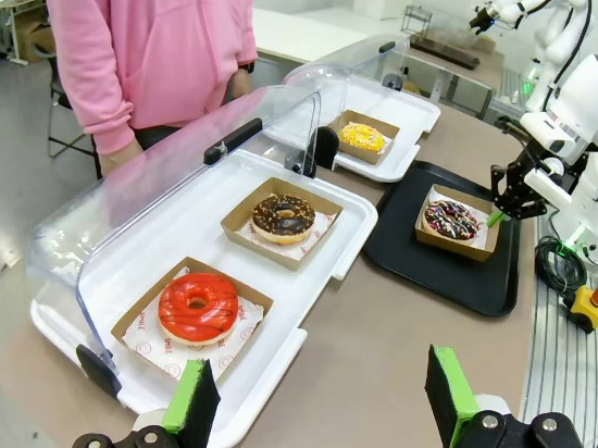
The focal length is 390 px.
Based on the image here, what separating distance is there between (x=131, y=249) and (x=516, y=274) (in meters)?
0.598

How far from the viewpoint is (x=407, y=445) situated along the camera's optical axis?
36.2cm

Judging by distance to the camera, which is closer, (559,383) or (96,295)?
(96,295)

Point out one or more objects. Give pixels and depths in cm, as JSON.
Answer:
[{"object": "white tray", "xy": [326, 262], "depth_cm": 53.8}, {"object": "nut-crumb donut", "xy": [283, 218], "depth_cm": 56.2}, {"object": "red donut", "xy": [199, 309], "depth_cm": 41.8}]

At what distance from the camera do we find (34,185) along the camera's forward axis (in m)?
1.918

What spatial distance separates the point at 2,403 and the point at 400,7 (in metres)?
2.734

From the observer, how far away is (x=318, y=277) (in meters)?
0.516

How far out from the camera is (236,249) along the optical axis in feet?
1.771

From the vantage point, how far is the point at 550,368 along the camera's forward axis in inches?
23.35

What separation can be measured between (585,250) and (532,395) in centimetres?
48.0

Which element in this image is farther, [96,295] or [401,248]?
[401,248]

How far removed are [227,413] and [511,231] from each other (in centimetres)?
59.0

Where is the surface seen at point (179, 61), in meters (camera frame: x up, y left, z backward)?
(0.285, 0.206, -0.624)

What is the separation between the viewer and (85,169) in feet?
6.804

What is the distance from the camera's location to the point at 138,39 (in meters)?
0.564

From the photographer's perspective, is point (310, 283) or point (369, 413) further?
point (310, 283)

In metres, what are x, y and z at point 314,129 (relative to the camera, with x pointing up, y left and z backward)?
(0.148, -0.024, -0.604)

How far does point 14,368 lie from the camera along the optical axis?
14.18 inches
